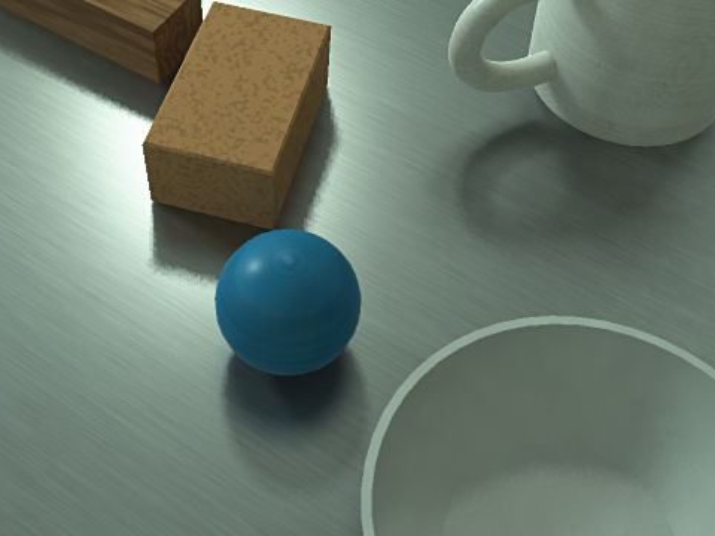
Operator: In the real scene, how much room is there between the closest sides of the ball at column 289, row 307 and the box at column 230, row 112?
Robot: 1.9 cm.
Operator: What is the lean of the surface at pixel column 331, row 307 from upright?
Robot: 41 deg.
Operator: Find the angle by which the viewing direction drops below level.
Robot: 55 deg.
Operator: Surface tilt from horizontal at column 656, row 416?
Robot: 49 deg.
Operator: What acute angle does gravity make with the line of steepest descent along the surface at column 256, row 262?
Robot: 65 deg.
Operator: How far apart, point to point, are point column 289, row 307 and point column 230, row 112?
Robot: 7.5 cm.
